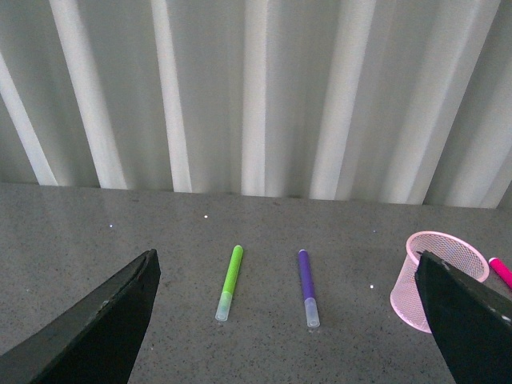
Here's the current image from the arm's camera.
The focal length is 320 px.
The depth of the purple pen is 443mm.
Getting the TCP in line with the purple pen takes 65mm right and 265mm down.
